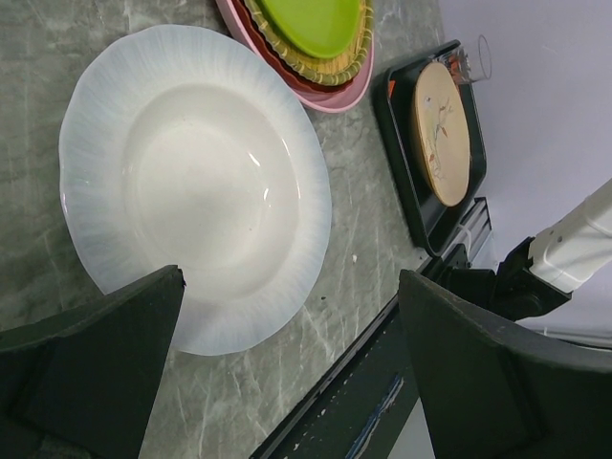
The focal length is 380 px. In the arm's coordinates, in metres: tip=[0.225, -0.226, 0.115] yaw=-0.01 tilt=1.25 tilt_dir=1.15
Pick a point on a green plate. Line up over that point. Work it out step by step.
Green plate: pixel (319, 26)
Spot straight below the gripper: (157, 281)
Offset right in the image ≈ 0.102 m
Offset up in the image ≈ 0.211 m
Image right, in the arm's axes = (cos(yaw), sin(yaw)) = (cos(-0.01), sin(-0.01)) = (1.000, -0.010)
Image up, in the arm's axes = (-sin(yaw), cos(yaw)) = (0.010, 1.000)
Move = offset right × image right + offset up × image up = 0.102 × (1.000, -0.010) + 0.211 × (0.010, 1.000) = (0.104, 0.210) m
Target = tip + move = (0.225, -0.226) + (0.104, 0.210) = (0.329, -0.016) m
Length of the move = √(0.104² + 0.210²) = 0.234 m
Already lined up (within 0.02 m)? 0.234 ≥ 0.02, so no
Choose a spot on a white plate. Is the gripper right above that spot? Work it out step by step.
White plate: pixel (194, 169)
Spot straight below the gripper: (157, 281)
Offset right in the image ≈ 0.013 m
Offset up in the image ≈ 0.069 m
Image right, in the arm's axes = (cos(yaw), sin(yaw)) = (cos(-0.01), sin(-0.01)) = (1.000, -0.010)
Image up, in the arm's axes = (-sin(yaw), cos(yaw)) = (0.010, 1.000)
Move = offset right × image right + offset up × image up = 0.013 × (1.000, -0.010) + 0.069 × (0.010, 1.000) = (0.014, 0.069) m
Target = tip + move = (0.225, -0.226) + (0.014, 0.069) = (0.239, -0.157) m
Length of the move = √(0.014² + 0.069²) = 0.070 m
Lined up (within 0.02 m)? 0.070 ≥ 0.02, so no
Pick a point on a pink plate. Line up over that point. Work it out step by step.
Pink plate: pixel (332, 102)
Spot straight below the gripper: (157, 281)
Offset right in the image ≈ 0.127 m
Offset up in the image ≈ 0.155 m
Image right, in the arm's axes = (cos(yaw), sin(yaw)) = (cos(-0.01), sin(-0.01)) = (1.000, -0.010)
Image up, in the arm's axes = (-sin(yaw), cos(yaw)) = (0.010, 1.000)
Move = offset right × image right + offset up × image up = 0.127 × (1.000, -0.010) + 0.155 × (0.010, 1.000) = (0.129, 0.154) m
Target = tip + move = (0.225, -0.226) + (0.129, 0.154) = (0.354, -0.072) m
Length of the move = √(0.129² + 0.154²) = 0.201 m
Already lined up (within 0.02 m)? 0.201 ≥ 0.02, so no
